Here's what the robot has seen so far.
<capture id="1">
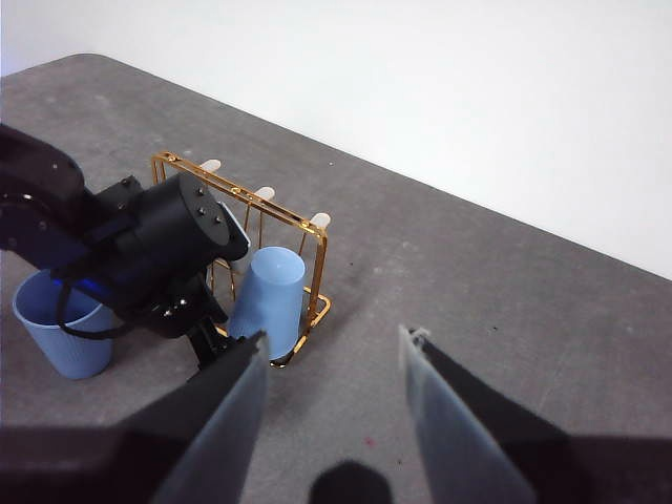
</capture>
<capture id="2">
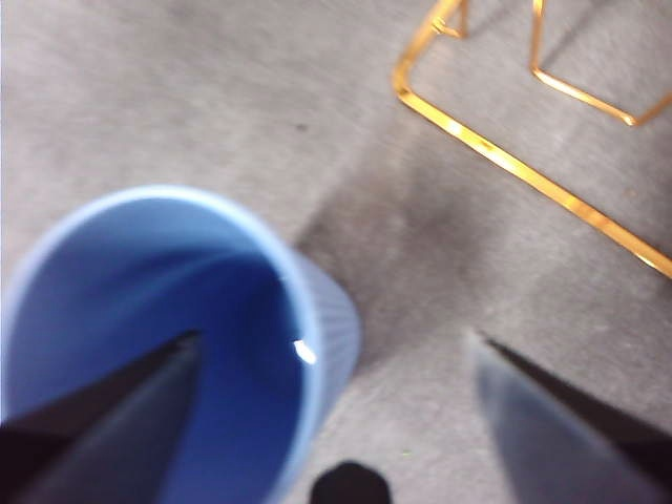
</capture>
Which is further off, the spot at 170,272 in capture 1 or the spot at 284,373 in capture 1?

The spot at 284,373 in capture 1.

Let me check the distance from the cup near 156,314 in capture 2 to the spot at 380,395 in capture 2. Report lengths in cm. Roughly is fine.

~9 cm.

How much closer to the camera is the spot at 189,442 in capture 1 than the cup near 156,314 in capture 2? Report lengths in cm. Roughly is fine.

8 cm.

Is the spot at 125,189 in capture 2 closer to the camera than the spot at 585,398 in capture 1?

Yes.

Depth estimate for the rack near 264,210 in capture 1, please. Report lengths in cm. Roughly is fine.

~50 cm.

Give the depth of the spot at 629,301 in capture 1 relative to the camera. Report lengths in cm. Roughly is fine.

~75 cm.

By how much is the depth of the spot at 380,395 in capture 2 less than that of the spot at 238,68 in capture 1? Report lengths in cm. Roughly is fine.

71 cm.

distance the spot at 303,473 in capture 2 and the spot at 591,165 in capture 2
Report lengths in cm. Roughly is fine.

~17 cm.

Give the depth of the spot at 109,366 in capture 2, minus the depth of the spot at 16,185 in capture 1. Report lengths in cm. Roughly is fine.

-12 cm.

